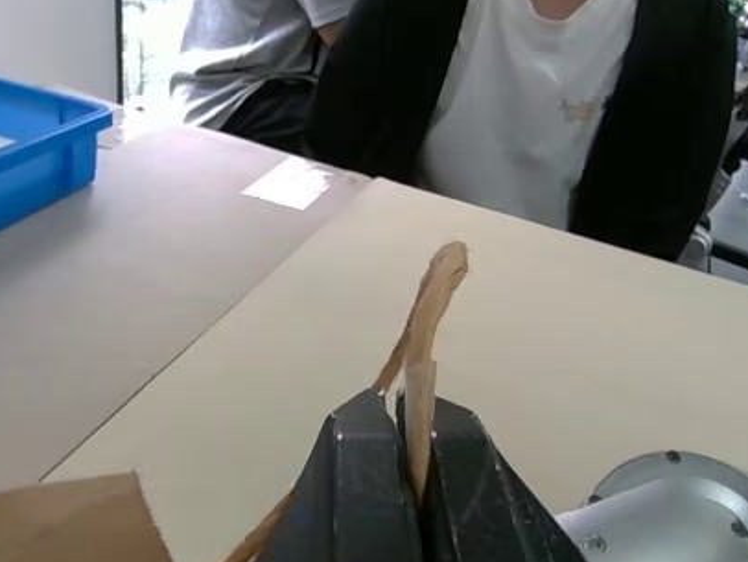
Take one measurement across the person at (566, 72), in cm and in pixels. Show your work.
Actual size ≈ 46.9 cm
Edges: (352, 11), (727, 118)
Apparent size = √((727 − 352)² + (118 − 11)²) = 390 px
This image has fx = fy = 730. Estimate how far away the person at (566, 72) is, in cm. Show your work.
Distance from the camera = focal length × actual size / apparent size = 730 × 46.9 / 390 = 87.8 cm
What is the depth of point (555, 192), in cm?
90.7
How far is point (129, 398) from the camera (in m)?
0.39
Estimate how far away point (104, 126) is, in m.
0.57
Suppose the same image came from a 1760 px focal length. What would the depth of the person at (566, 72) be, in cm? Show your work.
Distance from the camera = focal length × actual size / apparent size = 1760 × 46.9 / 390 = 211.7 cm
